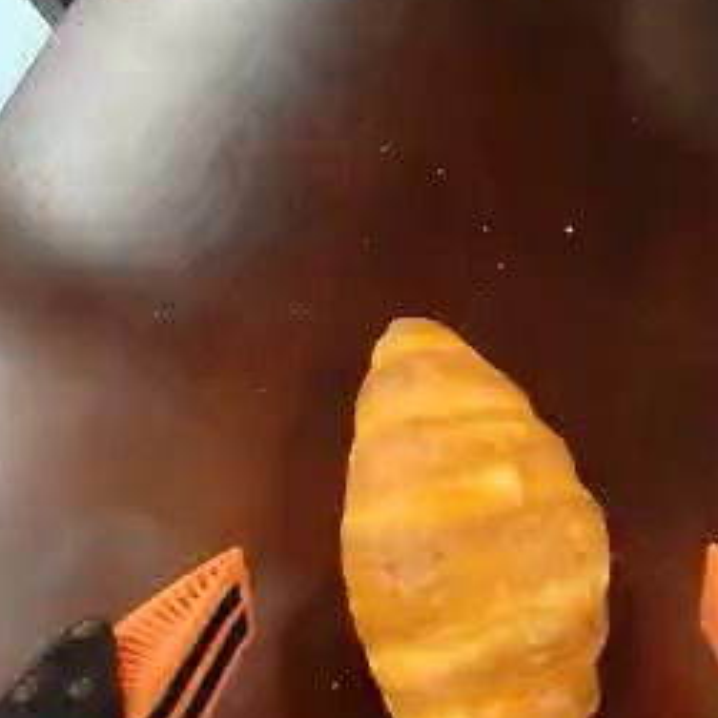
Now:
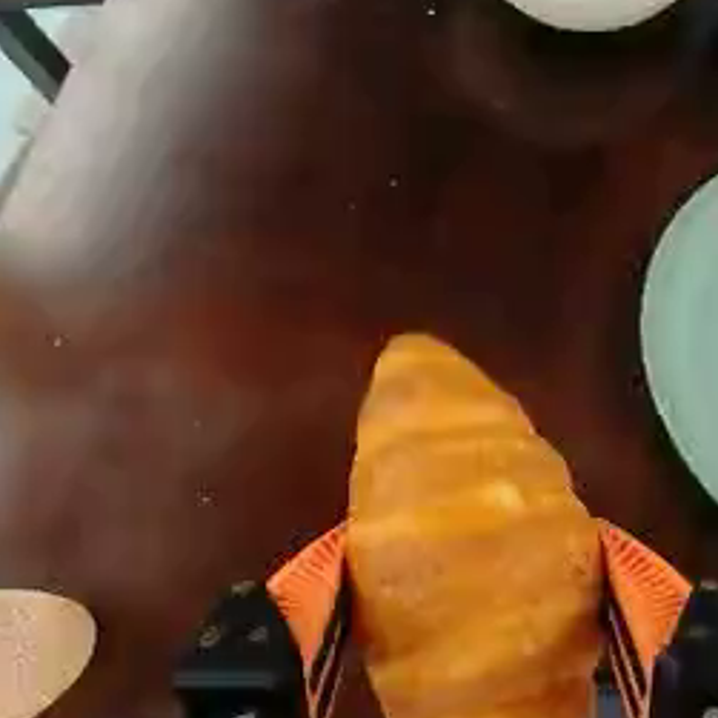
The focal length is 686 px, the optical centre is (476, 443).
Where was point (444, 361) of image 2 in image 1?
moved
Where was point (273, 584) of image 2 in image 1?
moved
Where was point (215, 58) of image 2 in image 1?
[295, 5]
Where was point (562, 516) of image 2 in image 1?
moved
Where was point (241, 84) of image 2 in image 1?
[332, 48]
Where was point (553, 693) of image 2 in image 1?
moved
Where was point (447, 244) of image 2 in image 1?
[656, 343]
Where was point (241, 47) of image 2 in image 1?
out of view
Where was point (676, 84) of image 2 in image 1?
out of view
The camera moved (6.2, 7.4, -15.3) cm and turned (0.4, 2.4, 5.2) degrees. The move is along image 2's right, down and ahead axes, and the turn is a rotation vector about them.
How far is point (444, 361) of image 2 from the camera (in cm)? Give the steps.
Match in image 1: it moved, so can't triangulate
Estimated depth ≈ 19.0 cm
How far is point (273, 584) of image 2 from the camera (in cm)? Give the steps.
Match in image 1: it moved, so can't triangulate
Estimated depth ≈ 16.0 cm
